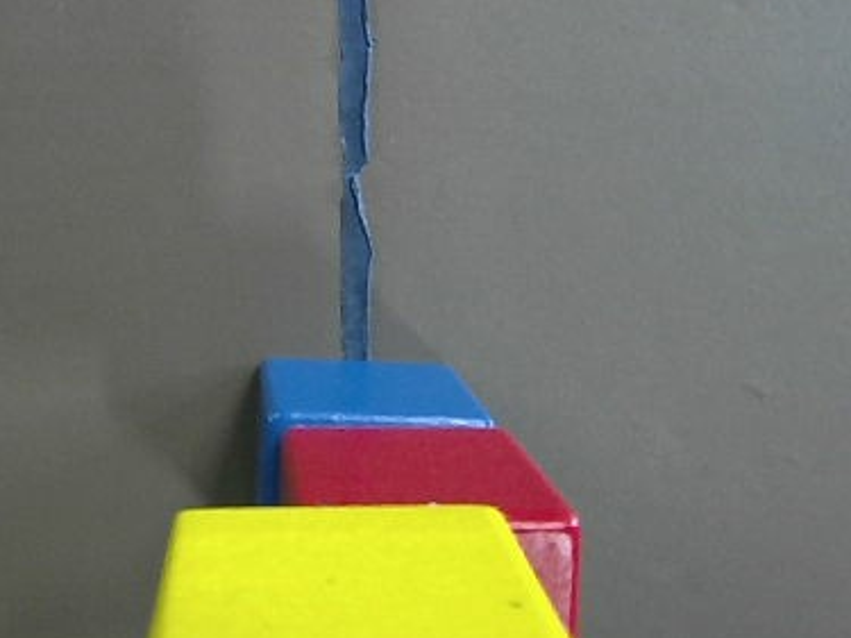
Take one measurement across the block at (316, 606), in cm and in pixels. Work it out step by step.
Physical span: about 5.1 cm
Edge pixels: (157, 606), (552, 606)
Span in the image = 552 - 157 = 395 px
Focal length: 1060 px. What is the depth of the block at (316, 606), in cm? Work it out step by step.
Distance = focal length * physical span / span in the image = 1060 * 5.1 / 395 = 13.7 cm
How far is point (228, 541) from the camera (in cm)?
15.4
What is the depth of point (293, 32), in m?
0.272
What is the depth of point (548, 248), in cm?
27.8
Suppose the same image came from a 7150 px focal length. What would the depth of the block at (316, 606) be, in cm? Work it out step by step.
Distance = focal length * physical span / span in the image = 7150 * 5.1 / 395 = 92.3 cm
